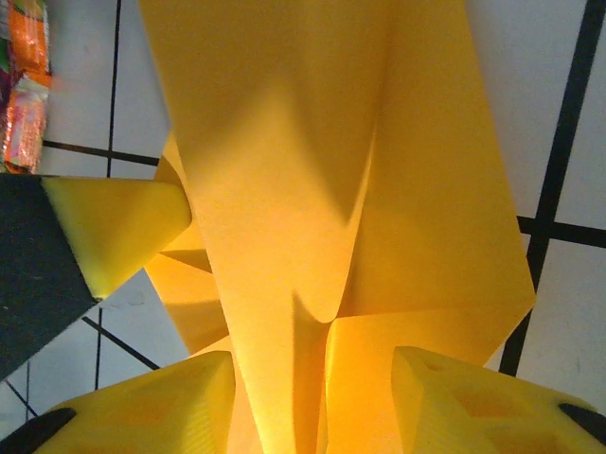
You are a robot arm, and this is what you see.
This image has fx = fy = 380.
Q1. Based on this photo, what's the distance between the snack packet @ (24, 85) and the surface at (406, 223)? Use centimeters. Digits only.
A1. 23.3

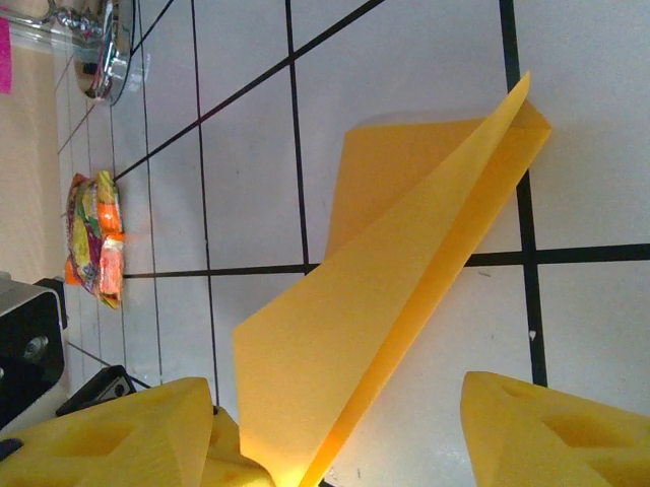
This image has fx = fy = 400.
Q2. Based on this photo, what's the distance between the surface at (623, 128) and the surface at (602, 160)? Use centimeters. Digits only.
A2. 0.8

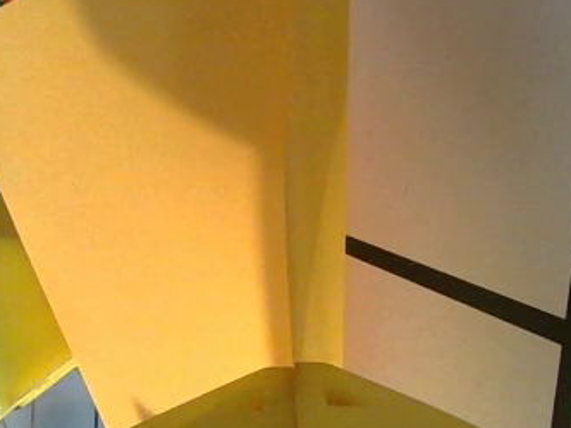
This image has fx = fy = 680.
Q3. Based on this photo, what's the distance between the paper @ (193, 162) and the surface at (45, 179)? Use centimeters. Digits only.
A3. 2.7

